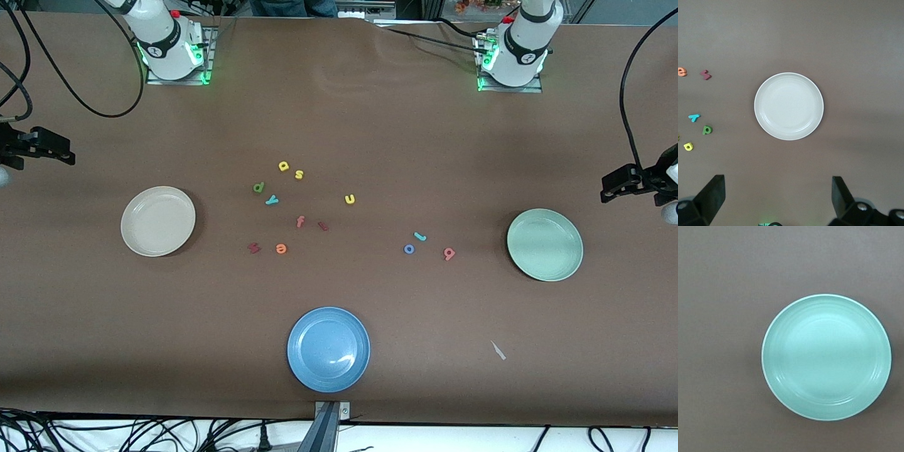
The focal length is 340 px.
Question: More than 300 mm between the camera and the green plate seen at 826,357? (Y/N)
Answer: Y.

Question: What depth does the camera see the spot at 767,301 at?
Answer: Close to 550 mm.

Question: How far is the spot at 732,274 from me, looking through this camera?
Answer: Roughly 553 mm.

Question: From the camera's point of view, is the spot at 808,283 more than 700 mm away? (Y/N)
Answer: N.

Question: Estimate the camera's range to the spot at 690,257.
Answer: Looks like 561 mm.

